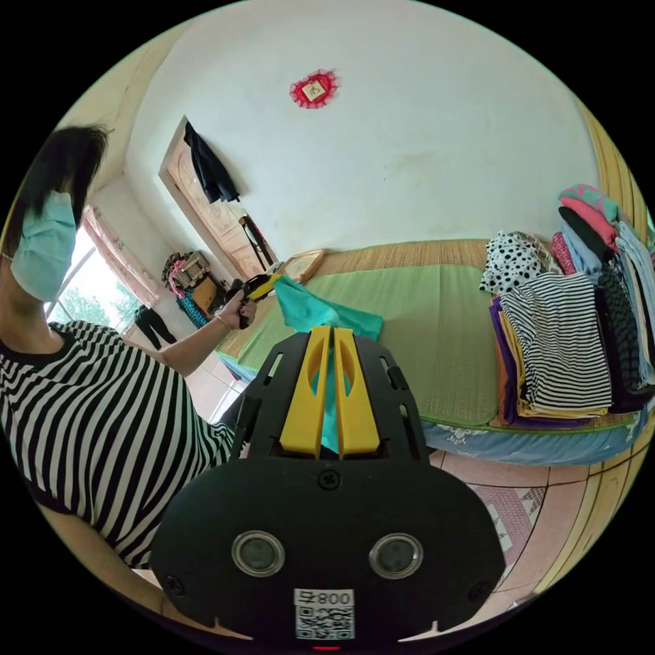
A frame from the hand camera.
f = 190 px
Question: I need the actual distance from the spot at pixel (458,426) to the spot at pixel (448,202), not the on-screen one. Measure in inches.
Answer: 46.6 inches.

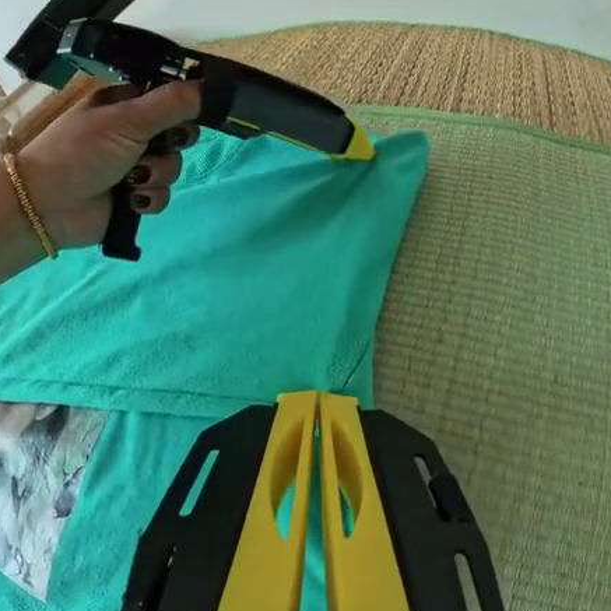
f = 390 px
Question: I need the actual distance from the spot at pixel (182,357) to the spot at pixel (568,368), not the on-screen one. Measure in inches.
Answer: 10.0 inches.

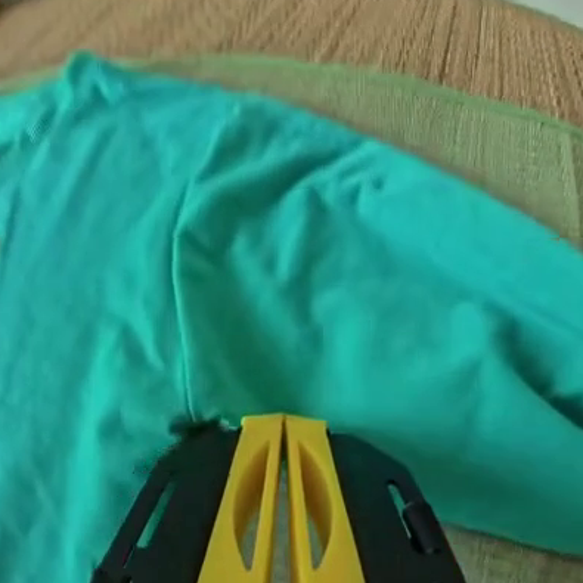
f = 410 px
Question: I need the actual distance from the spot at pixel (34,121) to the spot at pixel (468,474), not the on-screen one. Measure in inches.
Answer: 18.4 inches.

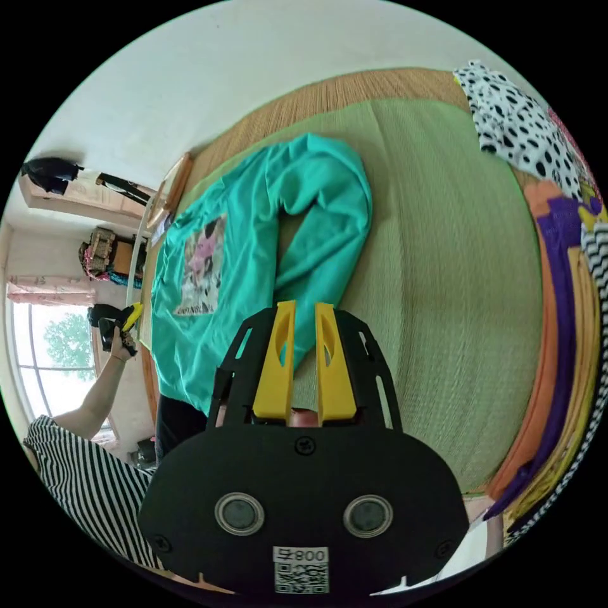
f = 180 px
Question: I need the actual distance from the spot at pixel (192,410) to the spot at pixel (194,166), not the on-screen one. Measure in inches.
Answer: 44.3 inches.

